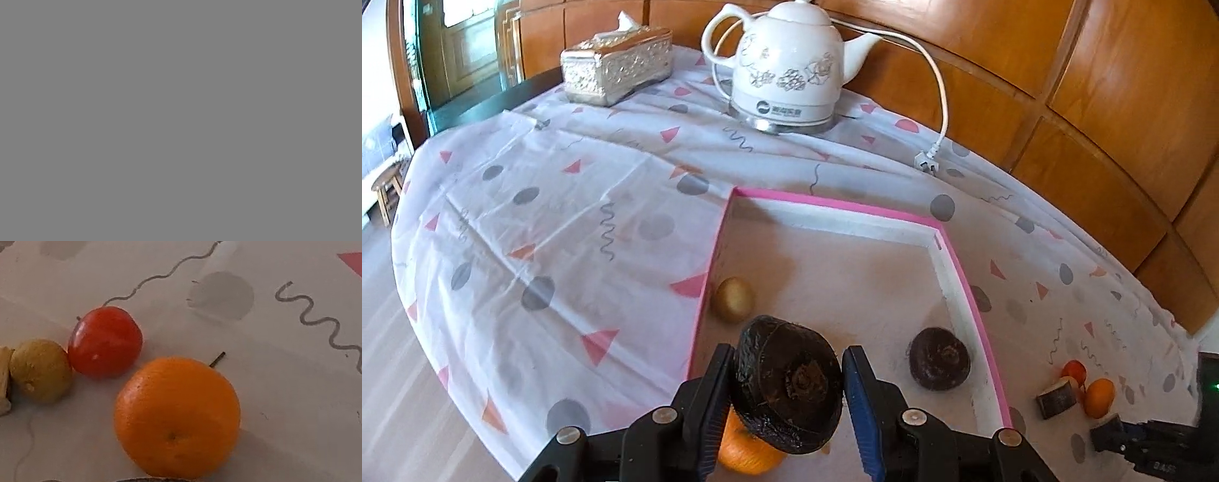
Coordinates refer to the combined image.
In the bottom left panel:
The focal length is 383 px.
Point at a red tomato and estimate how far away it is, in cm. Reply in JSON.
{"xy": [104, 341], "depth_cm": 14.5}
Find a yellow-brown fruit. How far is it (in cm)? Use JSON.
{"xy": [42, 371], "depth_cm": 14.5}
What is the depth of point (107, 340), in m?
0.145
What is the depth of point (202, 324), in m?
0.164
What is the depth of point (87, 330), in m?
0.147
